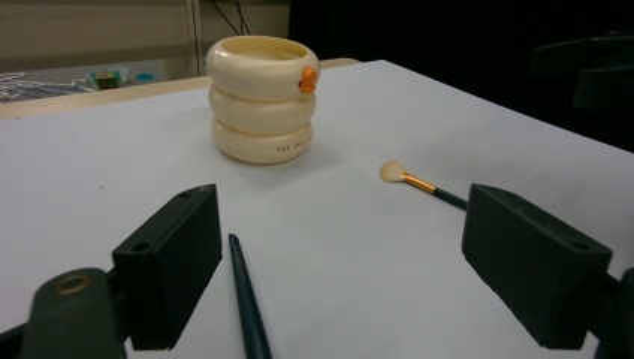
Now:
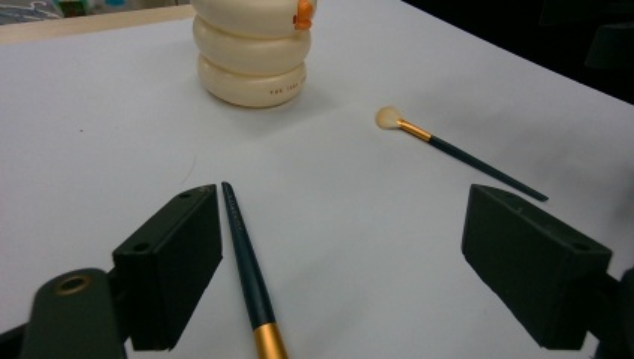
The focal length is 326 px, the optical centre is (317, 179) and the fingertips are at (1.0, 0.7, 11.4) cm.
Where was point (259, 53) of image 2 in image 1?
[268, 114]
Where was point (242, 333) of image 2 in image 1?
out of view
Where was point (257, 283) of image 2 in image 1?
[259, 333]
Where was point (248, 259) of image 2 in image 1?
[251, 310]
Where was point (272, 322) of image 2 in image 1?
out of view
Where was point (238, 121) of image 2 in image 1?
[248, 177]
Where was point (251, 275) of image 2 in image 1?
[254, 327]
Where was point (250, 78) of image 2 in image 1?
[259, 137]
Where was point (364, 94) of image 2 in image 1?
[368, 151]
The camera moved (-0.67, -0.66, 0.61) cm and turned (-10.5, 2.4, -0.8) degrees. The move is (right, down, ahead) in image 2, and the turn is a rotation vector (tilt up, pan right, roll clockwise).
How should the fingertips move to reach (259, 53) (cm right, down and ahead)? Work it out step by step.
Match in image 1: (268, 114)
Lens distortion: small
Corrected for the turn = (268, 114) rotated by (10.5, -2.4, 0.8) degrees = (252, 47)
Parallax in x = 252 − 259 = -7 px, too small to triangulate
Estimated depth ≈ 25.7 cm
Right of the camera ≈ -4.6 cm
Down from the camera ≈ -10.1 cm
From the fingertips = (right, down, depth) − fingertips = (-4.6, -10.1, 25.7) − (1.0, 0.7, 11.4) = (-5.6, -10.8, 14.3) cm
Would closing now pinch that exact spot? no
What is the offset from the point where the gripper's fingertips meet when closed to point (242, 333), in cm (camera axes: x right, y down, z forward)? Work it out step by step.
Match in image 1: out of view, so can't triangulate
Estimated depth ≈ 16.4 cm
Right of the camera = (x − centre x) × depth / focal length = (242 − 317) × 16.4 / 326 = -3.8 cm
Down from the camera = (y − centre y) × depth / focal length = (333 − 179) × 16.4 / 326 = 7.7 cm
From the fingertips = (right, down, depth) − fingertips = (-3.8, 7.7, 16.4) − (1.0, 0.7, 11.4) = (-4.8, 7.0, 5.0) cm
Would closing now pinch that exact spot? no
